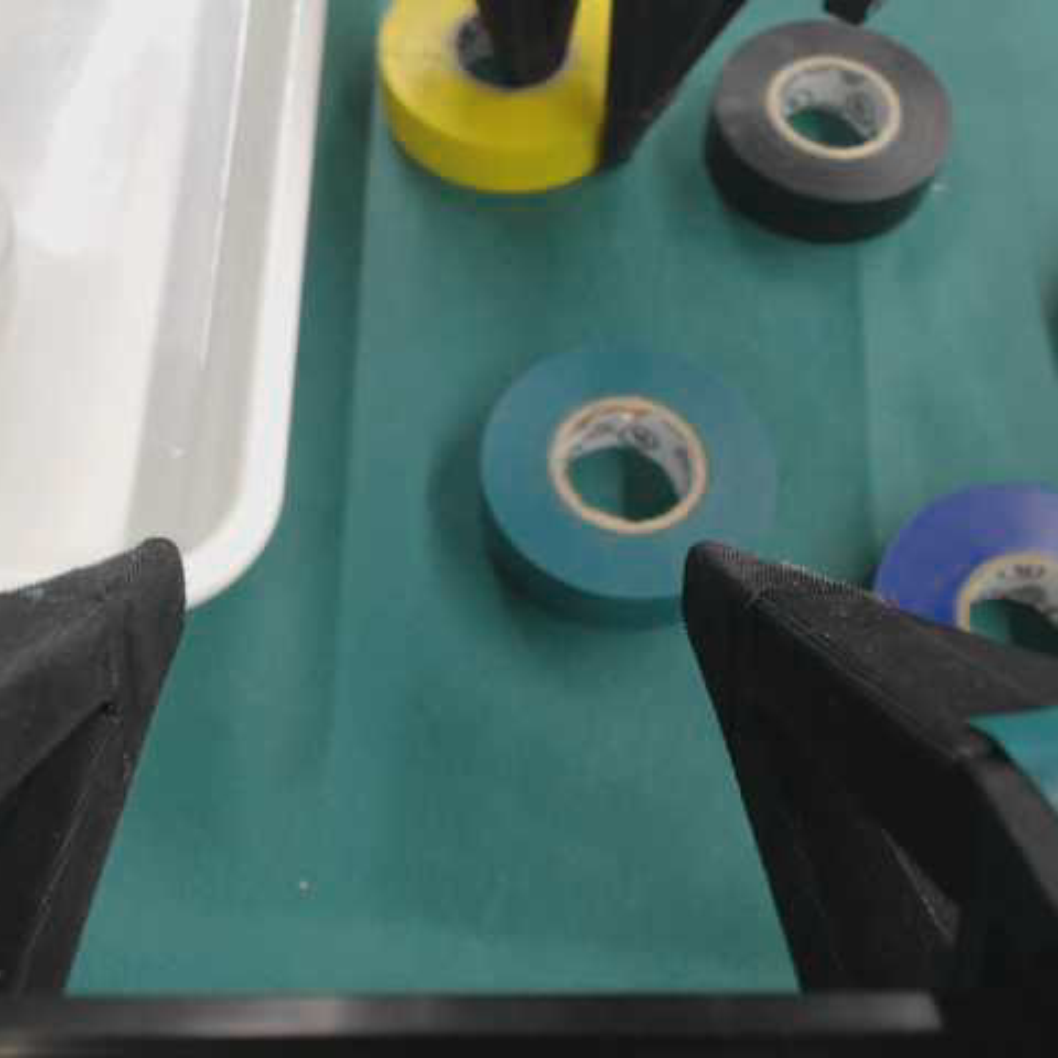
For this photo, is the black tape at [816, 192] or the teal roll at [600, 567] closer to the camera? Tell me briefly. the teal roll
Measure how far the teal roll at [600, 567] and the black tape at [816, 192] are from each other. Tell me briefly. Around 12.9 cm, point to point.
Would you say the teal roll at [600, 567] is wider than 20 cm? no
